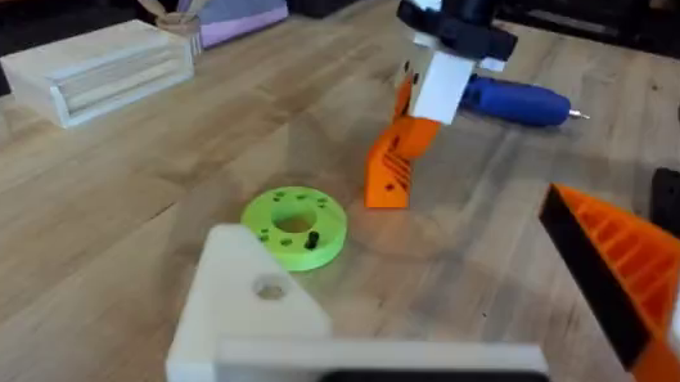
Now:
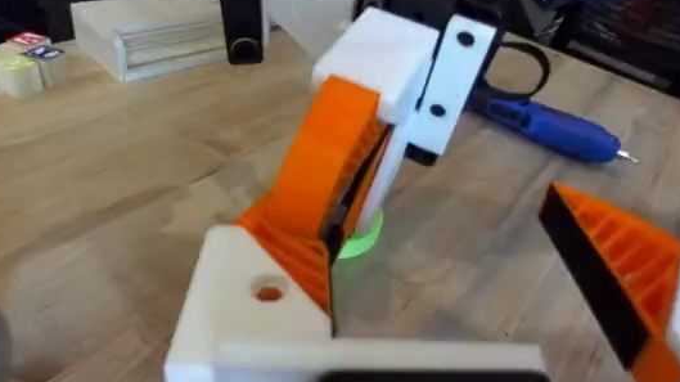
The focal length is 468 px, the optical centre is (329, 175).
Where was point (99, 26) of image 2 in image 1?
[32, 76]
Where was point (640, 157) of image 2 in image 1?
[592, 112]
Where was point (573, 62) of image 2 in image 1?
[519, 29]
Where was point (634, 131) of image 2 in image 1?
[584, 88]
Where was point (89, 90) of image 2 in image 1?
[33, 143]
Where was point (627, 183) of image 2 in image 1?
[584, 139]
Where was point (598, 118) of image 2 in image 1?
[546, 82]
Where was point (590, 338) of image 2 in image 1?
[566, 303]
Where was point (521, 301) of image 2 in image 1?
[495, 278]
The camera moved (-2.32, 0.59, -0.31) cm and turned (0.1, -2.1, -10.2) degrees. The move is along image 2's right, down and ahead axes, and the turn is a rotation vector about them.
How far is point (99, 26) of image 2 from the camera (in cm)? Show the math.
Match in image 1: (32, 76)
Lens distortion: small
With the camera's turn undone = (32, 76) rotated by (-0.1, 2.1, 10.2) degrees = (77, 31)
Disparity in x = 77 - 99 = -22 px
Pixels from centre = 77 - 329 = -252 px
Depth = (focal length * move right - pixels from centre * move ahead) / disparity = (468 * (-2.32) - (-252) * (-0.31)) / (-22) = (-1085.76 - 78.12) / (-22) = -1163.88 / (-22) = 52.9 cm
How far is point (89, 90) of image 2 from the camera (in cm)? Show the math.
Match in image 1: (33, 143)
Lens distortion: small
With the camera's turn undone = (33, 143) rotated by (-0.1, 2.1, 10.2) degrees = (66, 95)
Disparity in x = 66 - 89 = -23 px
Pixels from centre = 66 - 329 = -263 px
Depth = (focal length * move right - pixels from centre * move ahead) / disparity = (468 * (-2.32) - (-263) * (-0.31)) / (-23) = (-1085.76 - 81.53) / (-23) = -1167.29 / (-23) = 50.8 cm
